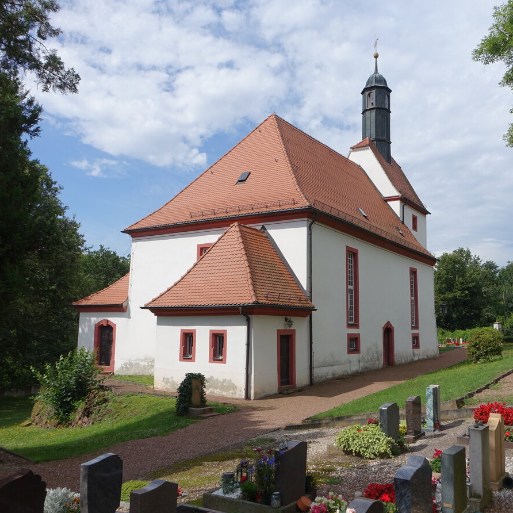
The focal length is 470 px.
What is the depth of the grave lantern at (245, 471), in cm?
623.8
